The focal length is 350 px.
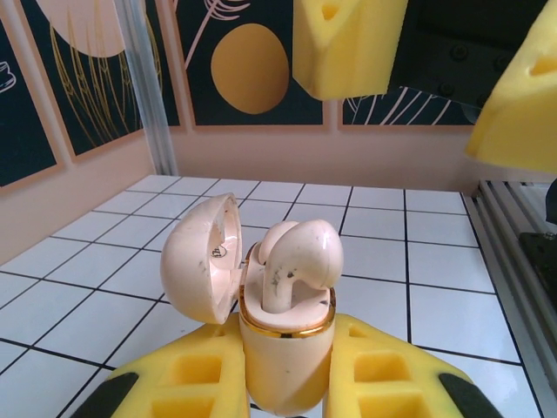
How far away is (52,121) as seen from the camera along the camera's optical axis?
60.2 cm

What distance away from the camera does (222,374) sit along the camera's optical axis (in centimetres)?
6.7

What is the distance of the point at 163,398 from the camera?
2.39 inches

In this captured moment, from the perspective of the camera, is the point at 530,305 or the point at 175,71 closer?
the point at 530,305

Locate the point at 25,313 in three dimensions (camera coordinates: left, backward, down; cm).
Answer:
(31.8, -43.1, 13.0)

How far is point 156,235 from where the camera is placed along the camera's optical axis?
58.5 cm

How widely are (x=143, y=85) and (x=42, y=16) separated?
239mm

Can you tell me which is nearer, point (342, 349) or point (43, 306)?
point (342, 349)

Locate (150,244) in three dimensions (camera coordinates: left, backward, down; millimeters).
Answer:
(205, -560, 54)

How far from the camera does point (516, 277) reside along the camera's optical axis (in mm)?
427

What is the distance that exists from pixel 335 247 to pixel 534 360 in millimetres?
366

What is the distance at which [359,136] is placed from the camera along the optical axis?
72.2 centimetres

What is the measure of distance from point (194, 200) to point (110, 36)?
15.25 inches

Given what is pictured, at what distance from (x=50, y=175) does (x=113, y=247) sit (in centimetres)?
18.8

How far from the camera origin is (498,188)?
2.129 ft

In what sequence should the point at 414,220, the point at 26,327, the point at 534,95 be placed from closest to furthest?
the point at 534,95 < the point at 26,327 < the point at 414,220

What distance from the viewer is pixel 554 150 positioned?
0.073 meters
